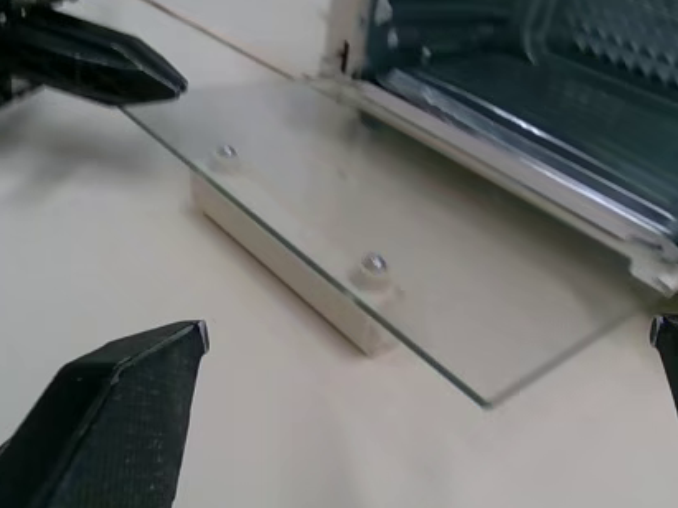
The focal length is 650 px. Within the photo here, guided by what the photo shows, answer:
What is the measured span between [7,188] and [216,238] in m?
0.10

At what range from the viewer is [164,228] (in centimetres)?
29.3

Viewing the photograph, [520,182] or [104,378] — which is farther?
[520,182]

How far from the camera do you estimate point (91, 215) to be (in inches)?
11.59

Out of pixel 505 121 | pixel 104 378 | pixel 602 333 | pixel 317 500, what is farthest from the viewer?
pixel 505 121

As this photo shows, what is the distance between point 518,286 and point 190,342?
0.22m

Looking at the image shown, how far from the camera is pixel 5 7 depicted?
28.9 centimetres

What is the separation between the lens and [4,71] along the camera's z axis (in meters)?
0.31

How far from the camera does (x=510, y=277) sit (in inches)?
11.57

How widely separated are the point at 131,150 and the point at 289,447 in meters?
0.21

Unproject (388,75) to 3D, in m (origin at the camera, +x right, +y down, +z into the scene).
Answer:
(0.032, -0.114, 0.421)

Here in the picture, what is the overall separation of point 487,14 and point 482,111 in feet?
0.45

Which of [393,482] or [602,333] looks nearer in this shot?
[393,482]

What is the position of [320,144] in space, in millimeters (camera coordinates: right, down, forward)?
(-10, -65, 395)

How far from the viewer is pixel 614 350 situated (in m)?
0.26

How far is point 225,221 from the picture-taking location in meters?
0.30

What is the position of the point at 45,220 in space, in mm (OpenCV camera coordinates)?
(-121, -14, 286)

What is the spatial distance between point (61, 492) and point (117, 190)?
0.27 meters

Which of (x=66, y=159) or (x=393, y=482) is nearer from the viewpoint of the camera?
(x=393, y=482)

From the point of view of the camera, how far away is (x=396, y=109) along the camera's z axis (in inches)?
14.86

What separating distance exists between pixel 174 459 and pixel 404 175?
29.9 cm

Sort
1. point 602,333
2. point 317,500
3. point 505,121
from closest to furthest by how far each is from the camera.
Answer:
1. point 317,500
2. point 602,333
3. point 505,121

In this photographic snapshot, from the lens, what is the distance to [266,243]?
28.0 cm
